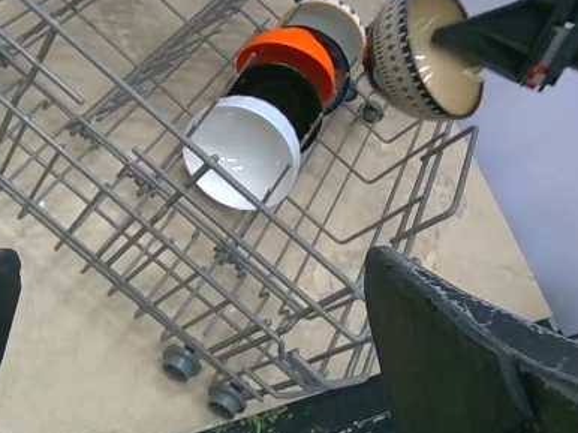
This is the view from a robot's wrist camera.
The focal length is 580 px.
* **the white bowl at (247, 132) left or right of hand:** right
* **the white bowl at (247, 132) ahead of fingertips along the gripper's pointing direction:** 12.3 in
